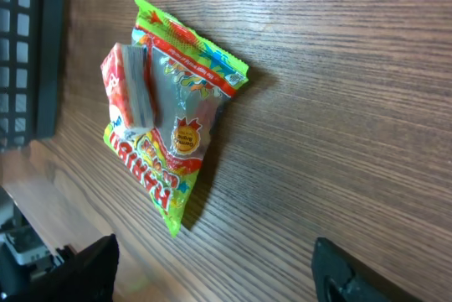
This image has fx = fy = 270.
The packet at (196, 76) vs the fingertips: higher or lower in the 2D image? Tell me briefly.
In the 2D image, the packet at (196, 76) appears higher than the fingertips.
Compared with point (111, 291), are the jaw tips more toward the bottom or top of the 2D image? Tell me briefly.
The jaw tips are nearer the top of the 2D image than point (111, 291).
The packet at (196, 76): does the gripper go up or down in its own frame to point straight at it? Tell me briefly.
Shift up.
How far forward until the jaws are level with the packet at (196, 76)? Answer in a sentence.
Only counting the approach direction, the packet at (196, 76) is forward of the fingertip plane by 13.3 cm.
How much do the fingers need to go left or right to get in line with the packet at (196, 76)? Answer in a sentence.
The off-center distance of the packet at (196, 76) from the gripper centerline is 1.5 cm to the left.
